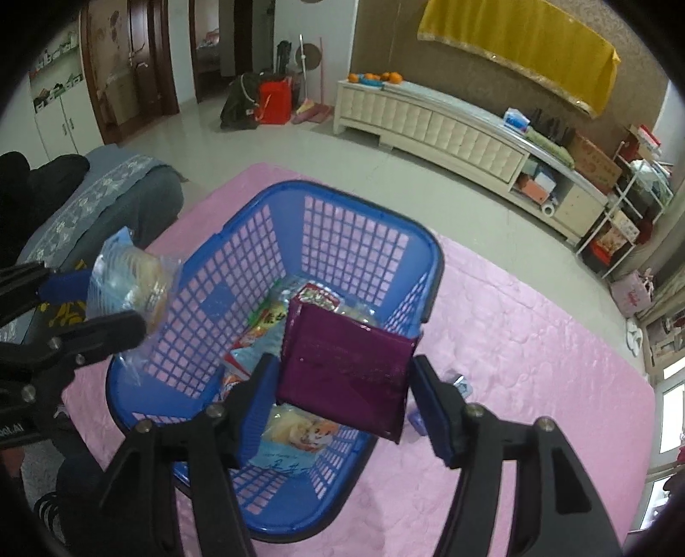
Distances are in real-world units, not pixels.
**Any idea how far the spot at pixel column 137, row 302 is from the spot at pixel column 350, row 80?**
roughly 61.4 inches

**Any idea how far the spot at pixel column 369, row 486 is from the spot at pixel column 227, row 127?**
roughly 77.2 inches

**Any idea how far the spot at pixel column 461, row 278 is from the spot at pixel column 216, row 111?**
roughly 93.8 inches

